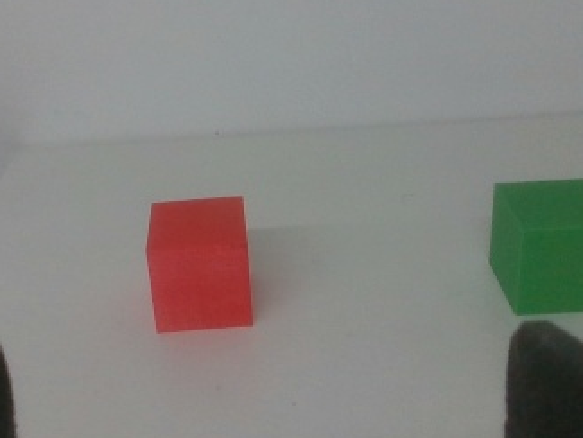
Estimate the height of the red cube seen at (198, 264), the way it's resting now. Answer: Its top is 4.8 cm up.
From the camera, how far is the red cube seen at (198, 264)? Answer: The red cube seen at (198, 264) sits about 39.5 cm away.
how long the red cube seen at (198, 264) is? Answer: Somewhere around 6.8 cm.
